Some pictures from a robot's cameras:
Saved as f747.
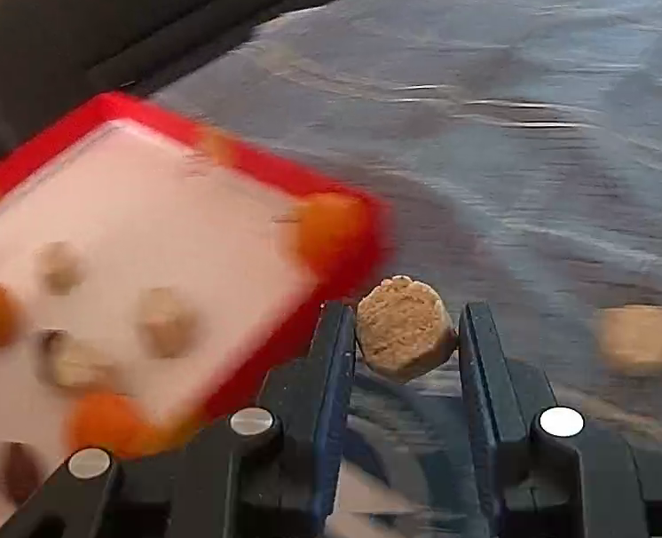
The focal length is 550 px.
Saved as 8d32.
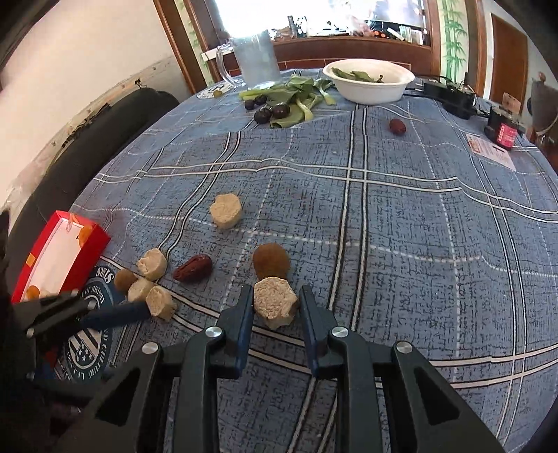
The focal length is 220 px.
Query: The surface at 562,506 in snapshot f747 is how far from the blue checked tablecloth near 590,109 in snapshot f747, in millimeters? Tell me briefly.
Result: Approximately 257 mm.
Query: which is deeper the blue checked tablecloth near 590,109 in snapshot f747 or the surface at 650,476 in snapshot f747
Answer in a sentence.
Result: I think the blue checked tablecloth near 590,109 in snapshot f747.
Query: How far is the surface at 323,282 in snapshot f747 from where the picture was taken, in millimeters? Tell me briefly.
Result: Around 206 mm.
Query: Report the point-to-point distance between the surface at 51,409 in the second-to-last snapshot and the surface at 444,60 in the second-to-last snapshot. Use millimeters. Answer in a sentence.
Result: It comes to 317 mm.
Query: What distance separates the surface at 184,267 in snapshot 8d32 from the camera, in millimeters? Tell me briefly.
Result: Maybe 143 mm.
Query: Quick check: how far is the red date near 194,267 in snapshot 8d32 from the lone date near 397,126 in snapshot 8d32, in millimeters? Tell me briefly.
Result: About 259 mm apart.
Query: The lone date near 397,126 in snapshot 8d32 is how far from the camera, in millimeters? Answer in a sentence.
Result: Its depth is about 202 mm.
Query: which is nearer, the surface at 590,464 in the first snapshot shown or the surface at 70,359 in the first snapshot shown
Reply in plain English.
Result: The surface at 590,464 in the first snapshot shown, it seems.
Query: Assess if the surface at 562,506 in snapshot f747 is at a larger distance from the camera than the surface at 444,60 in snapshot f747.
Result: no
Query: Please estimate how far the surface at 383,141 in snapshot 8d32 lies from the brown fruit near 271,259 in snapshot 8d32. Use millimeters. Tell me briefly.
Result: Around 187 mm.
